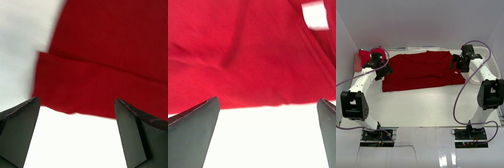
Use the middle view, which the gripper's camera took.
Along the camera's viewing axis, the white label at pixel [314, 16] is 22.0 cm out.
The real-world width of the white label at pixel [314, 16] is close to 2.7 cm.
